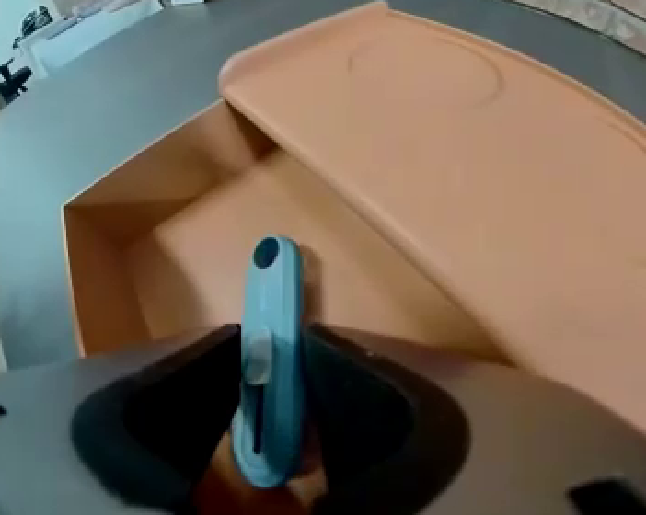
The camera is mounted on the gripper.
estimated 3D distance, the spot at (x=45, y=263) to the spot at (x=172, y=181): 6 inches
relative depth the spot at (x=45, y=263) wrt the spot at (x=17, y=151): -3 inches
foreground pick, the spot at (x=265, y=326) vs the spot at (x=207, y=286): the spot at (x=265, y=326)
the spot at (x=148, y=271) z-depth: 6 inches
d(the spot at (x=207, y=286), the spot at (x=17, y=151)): 17 inches
